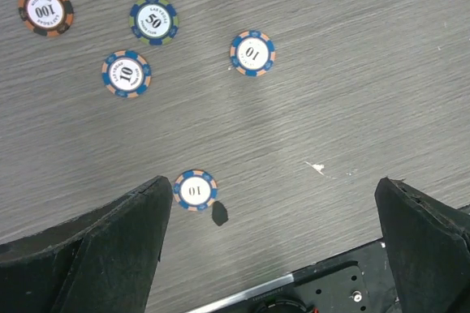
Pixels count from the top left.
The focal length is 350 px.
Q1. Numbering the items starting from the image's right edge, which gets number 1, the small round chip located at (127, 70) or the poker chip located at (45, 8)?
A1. The small round chip

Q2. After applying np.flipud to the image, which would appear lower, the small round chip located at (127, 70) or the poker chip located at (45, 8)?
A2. The poker chip

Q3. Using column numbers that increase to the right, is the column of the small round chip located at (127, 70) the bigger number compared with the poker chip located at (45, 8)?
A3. Yes

